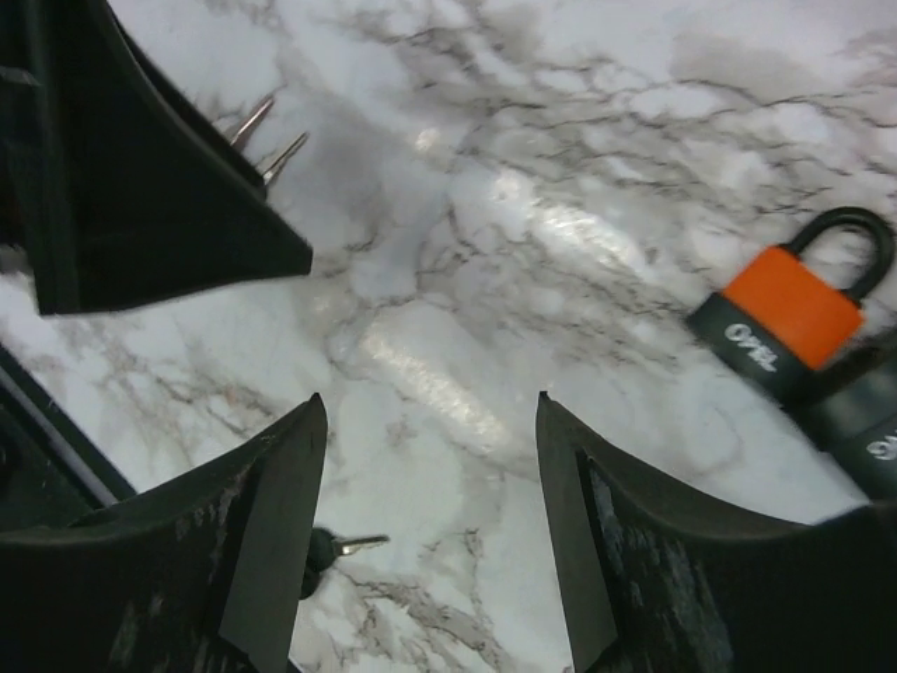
### Along the image's horizontal, which way should someone push the orange OPEL padlock located at x=777, y=323 to move it toward the small black-headed key located at x=328, y=547, right or left?
1. right 2. left
2.

### Someone meant to say 'the right one' of the orange OPEL padlock located at x=777, y=323 and the small black-headed key located at x=328, y=547, as the camera sees them, but said 'the left one' by mistake. Which did they intend, the orange OPEL padlock located at x=777, y=323 or the small black-headed key located at x=328, y=547?
1. the small black-headed key 2. the orange OPEL padlock
2.

